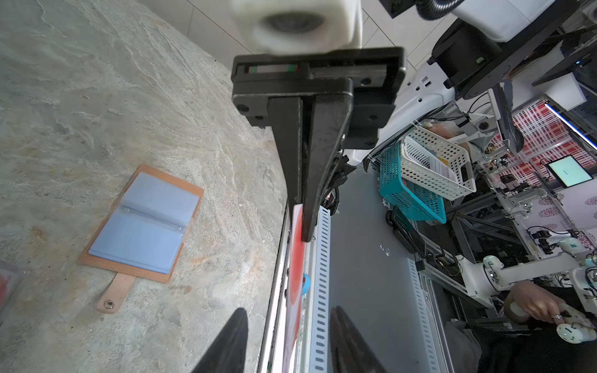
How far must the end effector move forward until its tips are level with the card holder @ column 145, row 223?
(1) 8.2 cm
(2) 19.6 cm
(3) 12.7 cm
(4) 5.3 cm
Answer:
2
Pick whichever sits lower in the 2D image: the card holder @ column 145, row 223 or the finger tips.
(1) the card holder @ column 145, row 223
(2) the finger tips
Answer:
2
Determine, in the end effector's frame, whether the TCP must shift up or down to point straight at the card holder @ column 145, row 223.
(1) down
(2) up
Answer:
1
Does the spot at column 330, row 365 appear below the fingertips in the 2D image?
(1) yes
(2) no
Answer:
1
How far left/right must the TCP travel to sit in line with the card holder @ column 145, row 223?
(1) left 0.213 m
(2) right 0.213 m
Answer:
1
